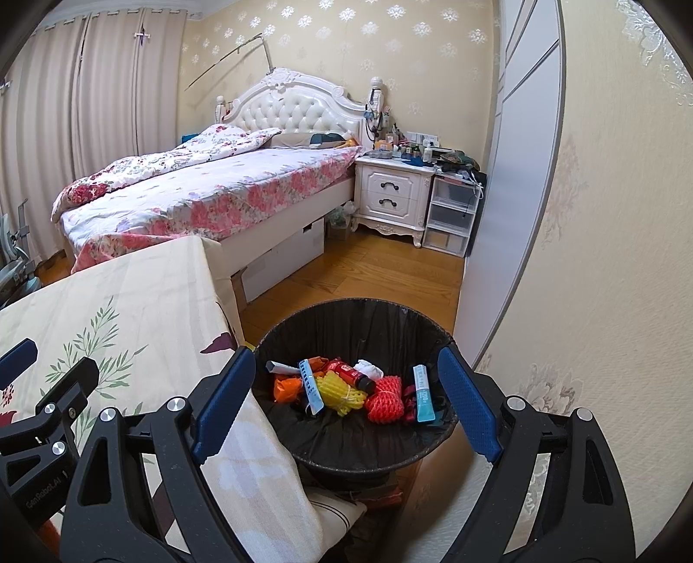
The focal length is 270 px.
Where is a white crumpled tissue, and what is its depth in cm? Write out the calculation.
Pixel: (369, 369)
Opposite edges: (356, 362), (381, 378)
Size in pixels = sqrt((381 - 356)**2 + (378 - 362)**2) = 30 px
Actual size ~ 4.4 cm
Depth = focal length * actual size / size in pixels = 270 * 4.4 / 30 = 39.6 cm
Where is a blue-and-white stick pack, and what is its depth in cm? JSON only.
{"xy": [311, 388], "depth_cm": 32.7}
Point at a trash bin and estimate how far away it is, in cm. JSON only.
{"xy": [329, 450], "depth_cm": 23.3}
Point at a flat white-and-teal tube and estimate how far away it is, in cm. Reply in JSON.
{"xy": [423, 396], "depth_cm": 33.2}
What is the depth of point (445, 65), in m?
1.416
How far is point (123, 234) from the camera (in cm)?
50.0
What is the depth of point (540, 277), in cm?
27.3
